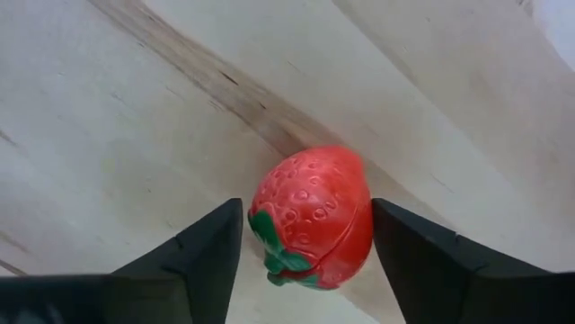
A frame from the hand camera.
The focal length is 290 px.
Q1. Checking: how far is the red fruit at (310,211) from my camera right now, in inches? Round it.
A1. 3 inches.

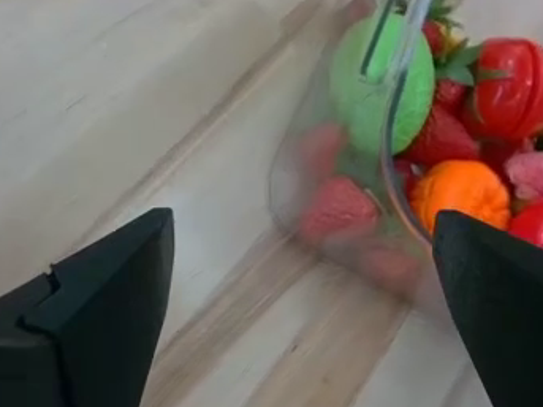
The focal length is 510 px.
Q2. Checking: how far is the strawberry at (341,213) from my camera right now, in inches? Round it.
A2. 9 inches.

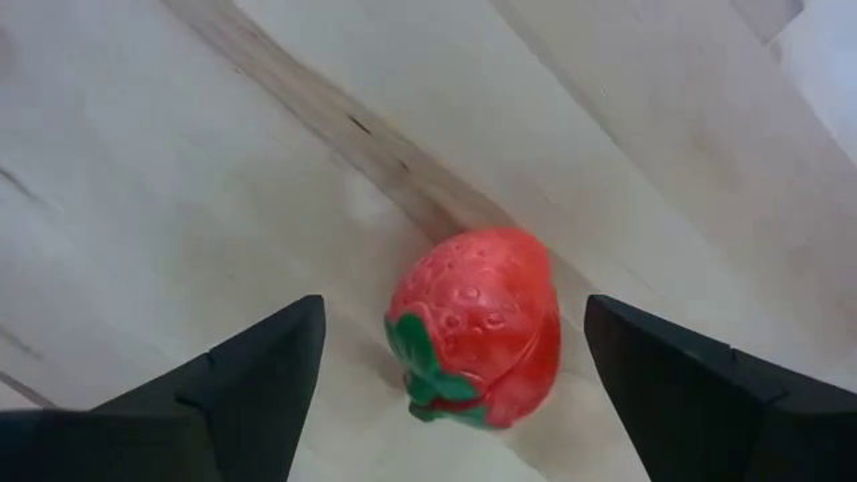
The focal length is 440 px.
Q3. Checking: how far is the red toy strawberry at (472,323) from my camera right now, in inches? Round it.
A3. 4 inches.

